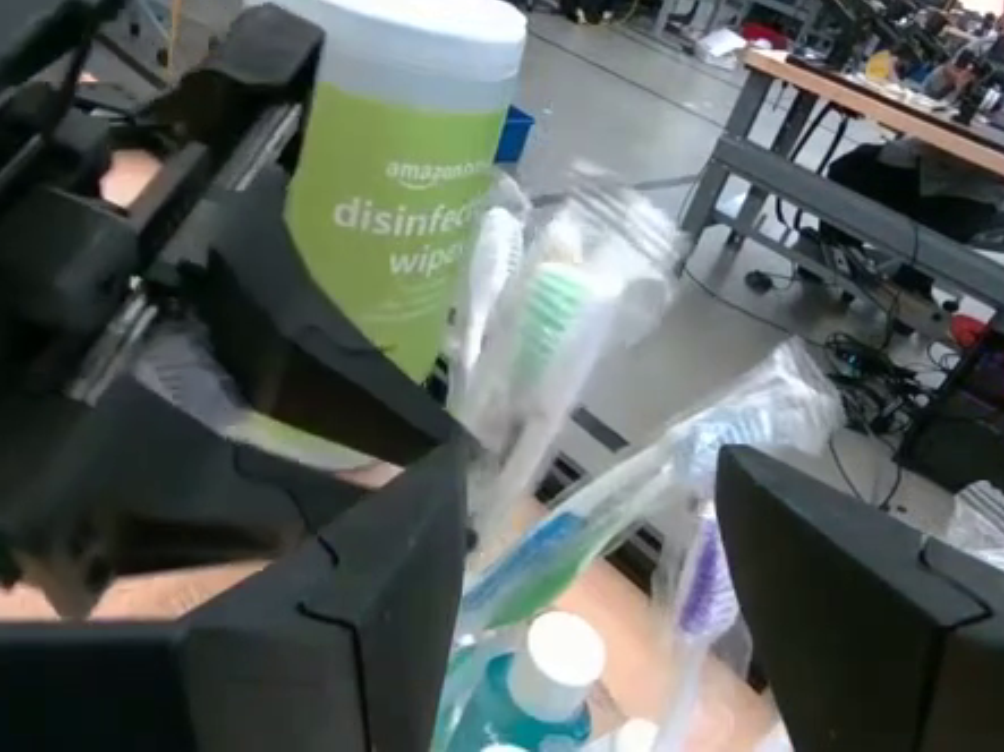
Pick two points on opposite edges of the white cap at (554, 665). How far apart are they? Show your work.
Physical size: about 2.0 cm
Endpoints: (519, 648), (590, 683)
Apparent size = sqrt((590 - 519)^2 + (683 - 648)^2) = 79 px
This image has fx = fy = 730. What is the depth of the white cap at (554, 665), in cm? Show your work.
Distance = focal length * physical size / apparent size = 730 * 2.0 / 79 = 18.5 cm
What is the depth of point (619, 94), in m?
4.734
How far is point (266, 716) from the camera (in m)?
0.043
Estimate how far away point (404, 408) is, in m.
0.153
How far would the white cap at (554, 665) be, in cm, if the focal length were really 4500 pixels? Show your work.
Distance = focal length * physical size / apparent size = 4500 * 2.0 / 79 = 113.9 cm
